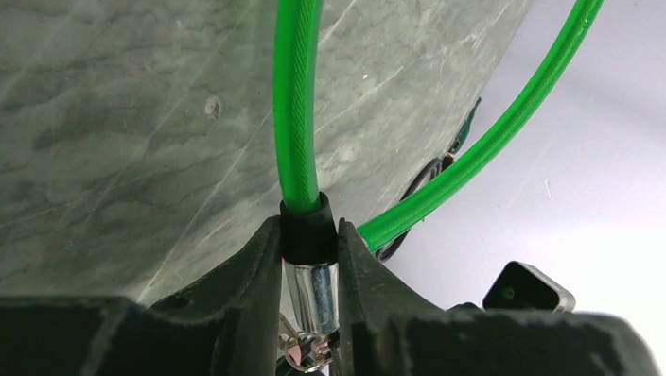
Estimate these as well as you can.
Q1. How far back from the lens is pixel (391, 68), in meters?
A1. approx. 0.220 meters

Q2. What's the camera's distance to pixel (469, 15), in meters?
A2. approx. 0.291 meters

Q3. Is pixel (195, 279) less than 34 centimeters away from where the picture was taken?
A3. yes

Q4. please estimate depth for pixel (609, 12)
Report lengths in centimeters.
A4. approx. 51.8 centimeters

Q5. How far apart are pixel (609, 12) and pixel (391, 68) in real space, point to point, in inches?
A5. approx. 18.5 inches

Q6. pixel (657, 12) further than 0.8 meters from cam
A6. no

